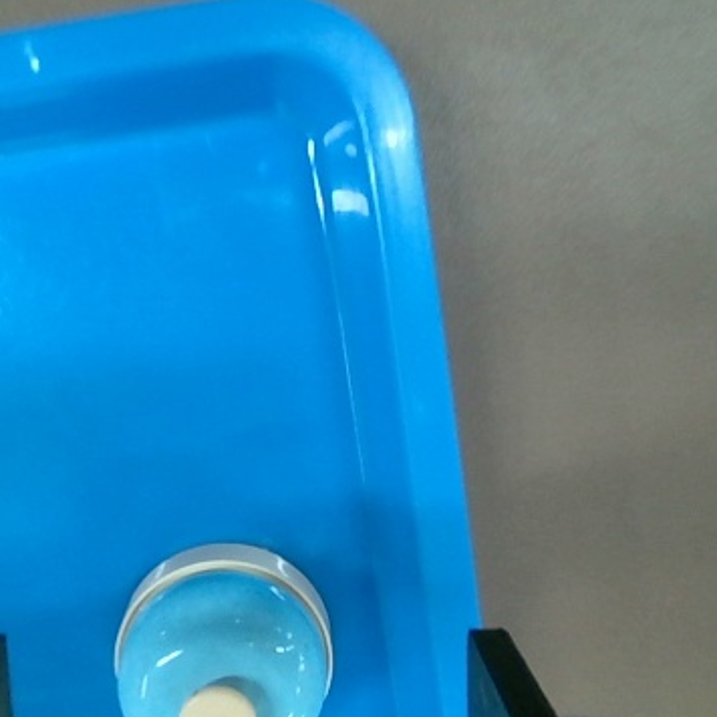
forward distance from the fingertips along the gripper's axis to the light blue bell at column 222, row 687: 3 centimetres.
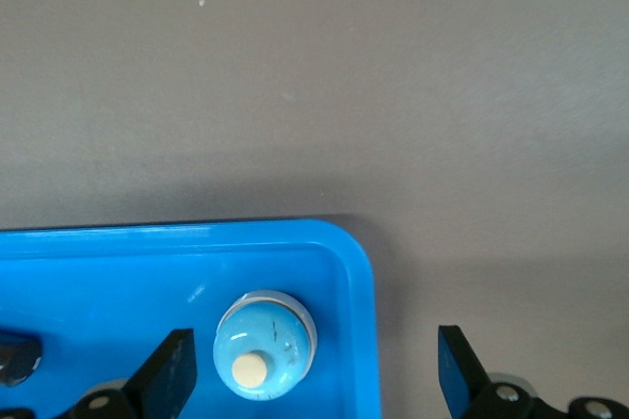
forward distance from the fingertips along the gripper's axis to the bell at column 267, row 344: 7 centimetres.
